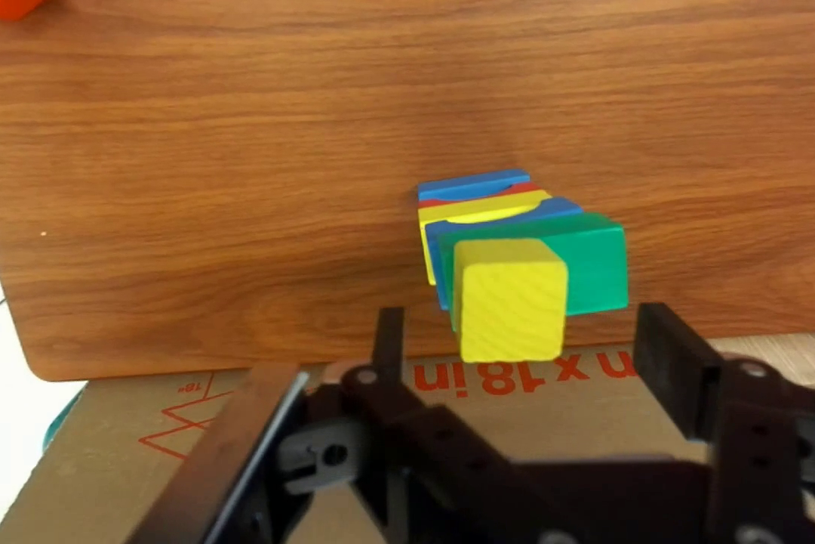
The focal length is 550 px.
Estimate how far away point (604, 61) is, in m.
0.300
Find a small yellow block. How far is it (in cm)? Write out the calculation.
Pixel: (514, 310)
Endpoints: (510, 239), (510, 362)
Span in the image = 362 - 239 = 123 px
Actual span ≈ 3.8 cm
Distance from the camera = focal length * actual span / span in the image = 550 * 3.8 / 123 = 17.0 cm
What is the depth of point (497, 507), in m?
0.075
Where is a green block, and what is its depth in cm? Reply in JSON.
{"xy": [598, 272], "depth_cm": 18.2}
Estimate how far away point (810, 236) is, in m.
0.342
